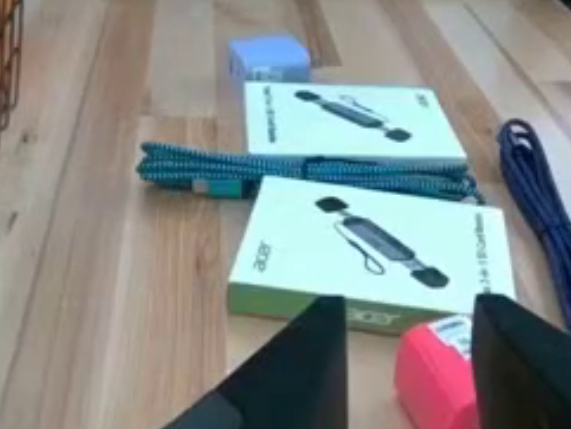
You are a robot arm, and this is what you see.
Determine whether the point at [164, 216] is positioned at a distance of less than 59 centimeters from the camera. Format: JSON
Answer: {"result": true}
Determine whether the red block at [432, 392] is positioned at a distance of less than 11 centimeters from the camera. Format: JSON
Answer: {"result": false}
Determine whether the point at [562, 55] is positioned at a distance of less than 30 centimeters from the camera. Format: JSON
Answer: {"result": false}
Determine whether the point at [235, 330] is positioned at a distance of less than 70 centimeters from the camera. Format: JSON
Answer: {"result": true}
Determine whether the point at [271, 366] is positioned at a distance of less than 4 centimeters from the camera. Format: JSON
Answer: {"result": false}
Determine whether the point at [411, 79] is positioned at a distance of less than 30 centimeters from the camera. Format: JSON
Answer: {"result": false}
The red block at [432, 392] and the point at [562, 55]: distance, in centimeters? Format: JSON
Answer: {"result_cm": 40.6}
camera to the point at [448, 257] distance pls
Give it in centimeters. Format: JSON
Answer: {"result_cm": 32.7}
